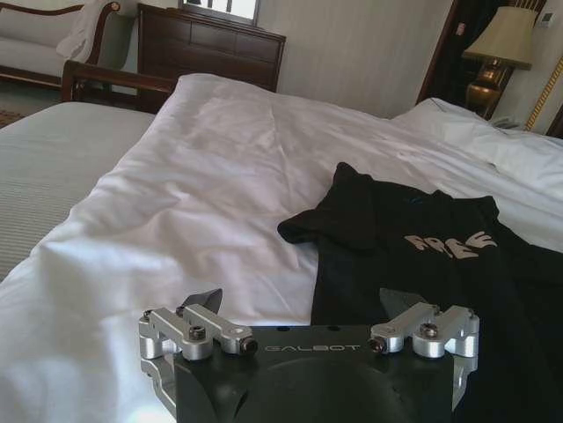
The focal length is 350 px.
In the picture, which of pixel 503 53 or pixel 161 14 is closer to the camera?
pixel 503 53

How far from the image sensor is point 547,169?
945mm

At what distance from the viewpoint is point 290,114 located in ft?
3.788

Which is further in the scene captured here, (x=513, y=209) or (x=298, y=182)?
(x=513, y=209)

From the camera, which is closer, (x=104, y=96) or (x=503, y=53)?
(x=503, y=53)

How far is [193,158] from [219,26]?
2.524 metres

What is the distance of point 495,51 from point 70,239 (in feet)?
8.669

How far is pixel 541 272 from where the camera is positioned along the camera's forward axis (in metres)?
0.508

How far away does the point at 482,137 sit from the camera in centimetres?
119.9

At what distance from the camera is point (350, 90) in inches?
138.57

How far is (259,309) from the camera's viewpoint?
32.1 cm

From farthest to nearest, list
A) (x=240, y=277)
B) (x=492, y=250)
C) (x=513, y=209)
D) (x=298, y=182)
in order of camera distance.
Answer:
(x=513, y=209)
(x=298, y=182)
(x=492, y=250)
(x=240, y=277)

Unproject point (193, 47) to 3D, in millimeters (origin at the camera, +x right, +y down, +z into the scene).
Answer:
(-716, -1353, 2746)

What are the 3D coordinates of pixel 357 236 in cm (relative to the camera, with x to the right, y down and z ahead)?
(9.4, 2.5, 43.7)

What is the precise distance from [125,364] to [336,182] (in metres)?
0.435

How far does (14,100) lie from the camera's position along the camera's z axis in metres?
2.659

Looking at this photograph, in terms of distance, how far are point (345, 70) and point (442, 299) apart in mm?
3432

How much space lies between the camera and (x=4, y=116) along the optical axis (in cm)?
232.7

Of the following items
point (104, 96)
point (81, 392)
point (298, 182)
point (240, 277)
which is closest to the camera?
point (81, 392)

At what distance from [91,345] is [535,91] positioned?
281.5 centimetres

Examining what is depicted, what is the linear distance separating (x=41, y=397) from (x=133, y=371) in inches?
2.13

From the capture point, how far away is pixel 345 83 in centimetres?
348.2

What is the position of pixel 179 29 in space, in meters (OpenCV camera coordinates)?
(-0.807, -1.456, 2.674)
